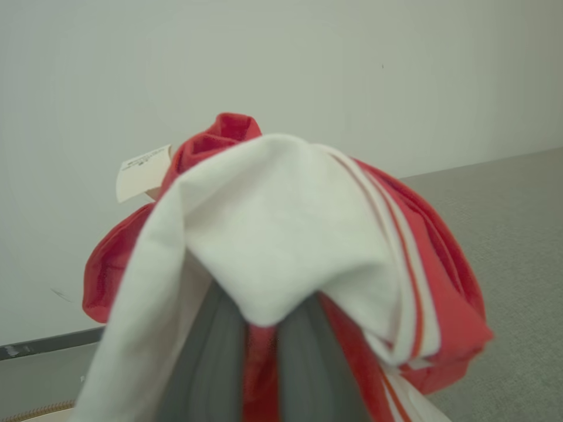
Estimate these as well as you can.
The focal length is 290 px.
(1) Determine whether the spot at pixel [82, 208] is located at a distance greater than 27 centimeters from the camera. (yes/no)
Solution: Yes
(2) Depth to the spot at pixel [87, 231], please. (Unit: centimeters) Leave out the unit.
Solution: 59.7
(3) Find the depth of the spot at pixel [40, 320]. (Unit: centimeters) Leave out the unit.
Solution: 65.8
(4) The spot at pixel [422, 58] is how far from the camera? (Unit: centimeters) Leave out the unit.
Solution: 58.9
